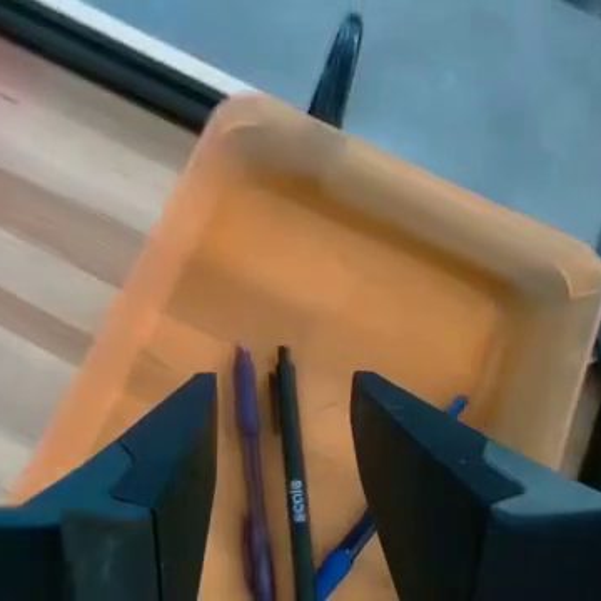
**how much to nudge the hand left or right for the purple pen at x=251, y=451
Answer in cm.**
0.5 cm left.

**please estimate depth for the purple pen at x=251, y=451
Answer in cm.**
26.0 cm.

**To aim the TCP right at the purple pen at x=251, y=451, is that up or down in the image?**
Down.

